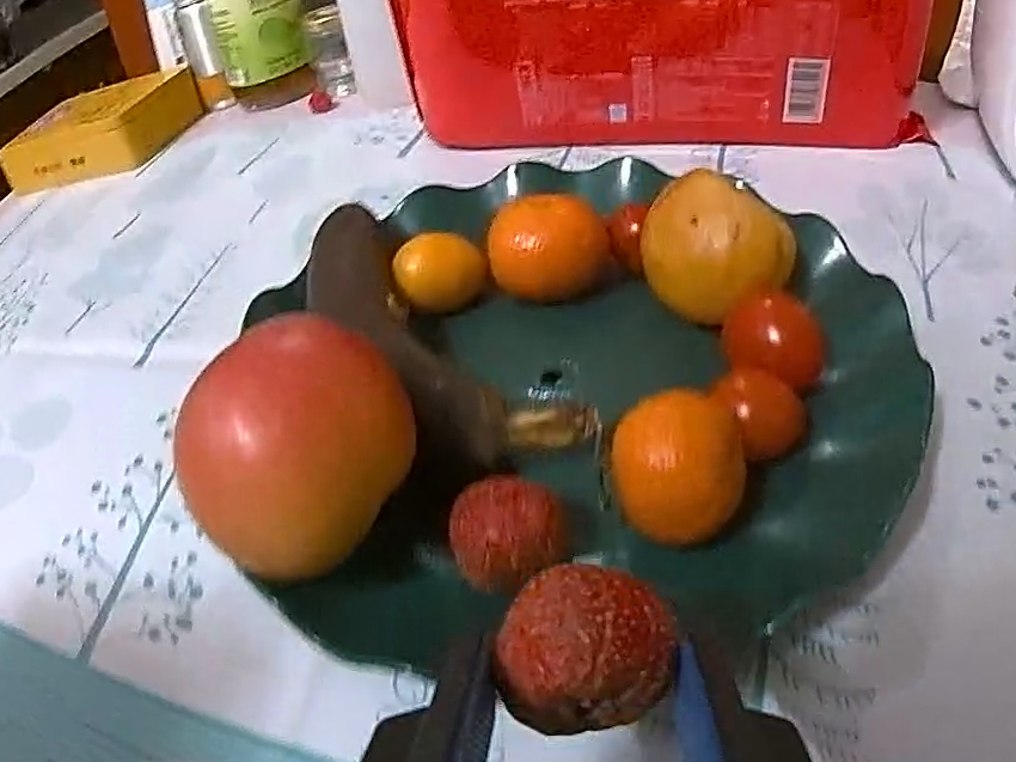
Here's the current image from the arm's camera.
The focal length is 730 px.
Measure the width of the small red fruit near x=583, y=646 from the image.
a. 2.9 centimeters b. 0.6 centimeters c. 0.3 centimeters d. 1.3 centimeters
a.
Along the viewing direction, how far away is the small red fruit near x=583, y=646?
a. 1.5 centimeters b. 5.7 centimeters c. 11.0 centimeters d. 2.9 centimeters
c.
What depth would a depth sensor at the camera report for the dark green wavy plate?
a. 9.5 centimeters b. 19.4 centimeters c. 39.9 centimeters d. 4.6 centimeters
b.
